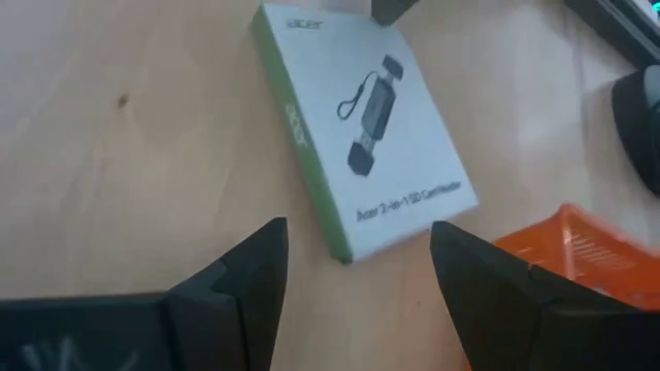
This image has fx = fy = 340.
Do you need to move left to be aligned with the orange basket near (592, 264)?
no
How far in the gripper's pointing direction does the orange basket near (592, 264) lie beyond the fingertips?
Something like 6.1 centimeters.
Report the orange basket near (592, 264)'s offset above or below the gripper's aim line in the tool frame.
Go 5.0 centimeters down.
